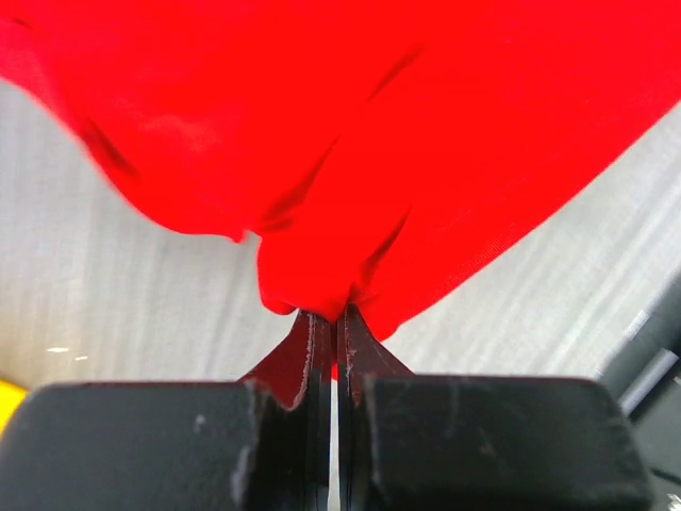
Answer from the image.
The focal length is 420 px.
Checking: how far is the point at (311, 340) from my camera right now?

10.2 cm.

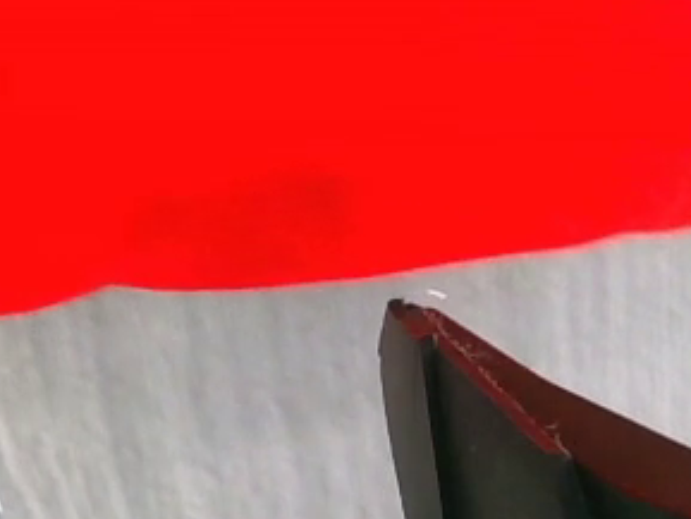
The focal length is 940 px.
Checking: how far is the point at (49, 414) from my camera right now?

19.8 cm.

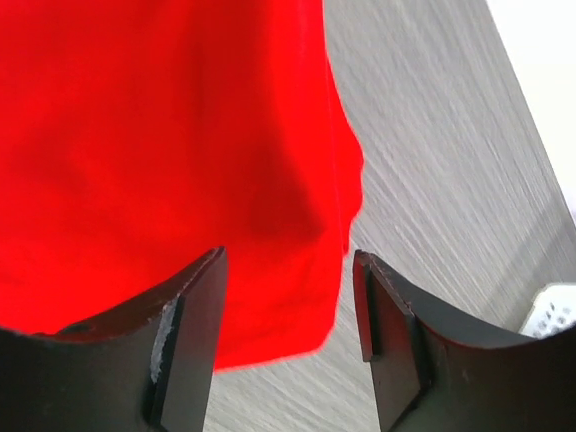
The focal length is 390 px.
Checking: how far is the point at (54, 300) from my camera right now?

17.1 cm.

